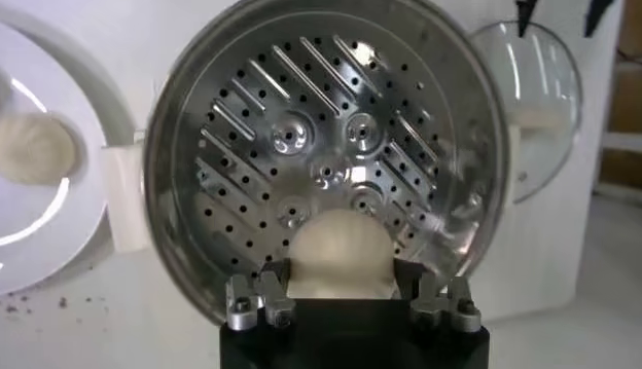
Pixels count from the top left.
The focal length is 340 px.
The direct distance between the surface at (x=144, y=69) and the surface at (x=520, y=108) works out to 54.2 cm.
The Euclidean distance from the surface at (x=596, y=158) to the surface at (x=138, y=119) measures 73.3 cm.
Between the surface at (x=144, y=69) and the surface at (x=199, y=162), the lens is nearest to the surface at (x=199, y=162).
In camera coordinates, the surface at (x=138, y=119) has a depth of 41.2 cm.
A string stretched from the surface at (x=199, y=162) to the surface at (x=130, y=355) would measure 34.5 cm.
Seen from the camera, the surface at (x=393, y=95) lies at a depth of 33.0 cm.
